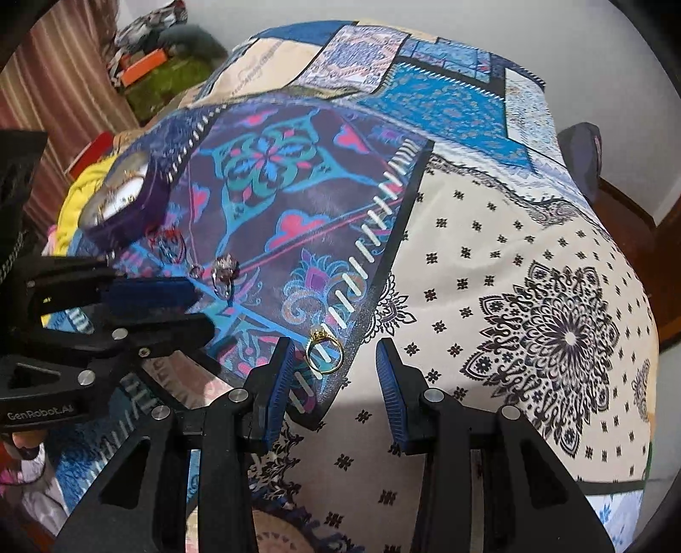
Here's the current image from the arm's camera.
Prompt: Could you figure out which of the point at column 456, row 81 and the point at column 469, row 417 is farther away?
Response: the point at column 456, row 81

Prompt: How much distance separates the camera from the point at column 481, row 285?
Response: 12.7cm

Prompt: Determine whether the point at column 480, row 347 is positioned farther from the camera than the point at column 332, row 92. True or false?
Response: false

